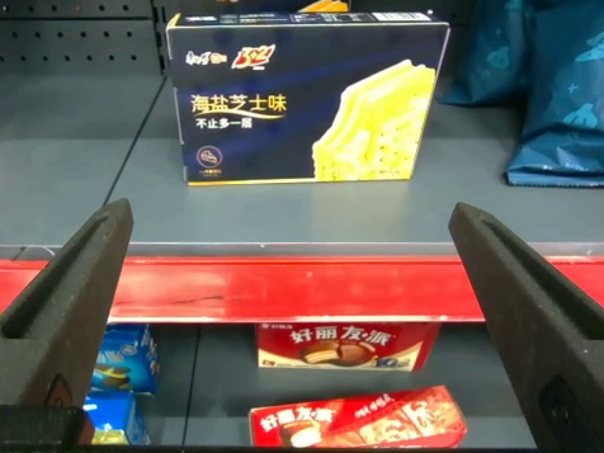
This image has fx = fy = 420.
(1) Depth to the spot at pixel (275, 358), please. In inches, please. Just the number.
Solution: 23.9
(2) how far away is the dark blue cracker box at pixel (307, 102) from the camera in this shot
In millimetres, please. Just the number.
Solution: 255
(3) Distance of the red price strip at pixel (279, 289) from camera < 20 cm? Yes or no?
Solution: no
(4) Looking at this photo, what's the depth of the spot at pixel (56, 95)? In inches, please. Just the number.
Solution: 15.4
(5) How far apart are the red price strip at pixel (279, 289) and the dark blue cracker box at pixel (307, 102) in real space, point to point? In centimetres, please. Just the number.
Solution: 11.5
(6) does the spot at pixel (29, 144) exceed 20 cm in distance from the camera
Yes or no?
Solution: yes
